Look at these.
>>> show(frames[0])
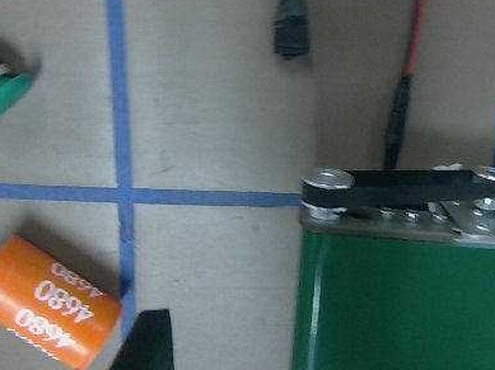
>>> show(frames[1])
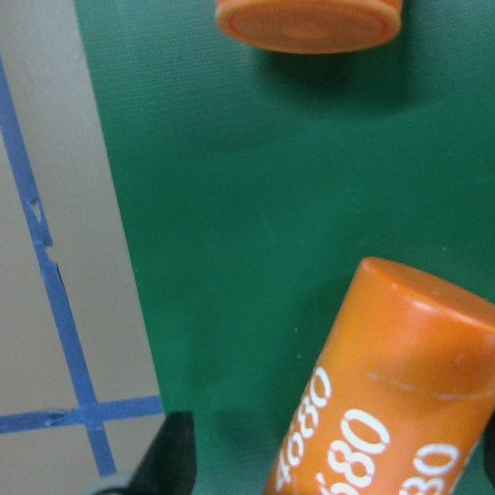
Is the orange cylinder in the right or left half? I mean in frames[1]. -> right
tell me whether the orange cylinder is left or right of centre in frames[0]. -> left
